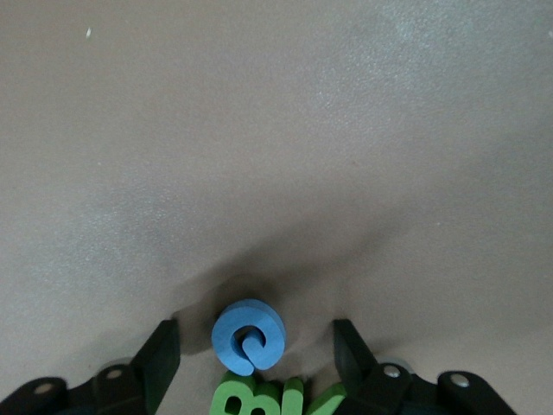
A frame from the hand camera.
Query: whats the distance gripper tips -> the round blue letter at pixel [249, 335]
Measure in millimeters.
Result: 16
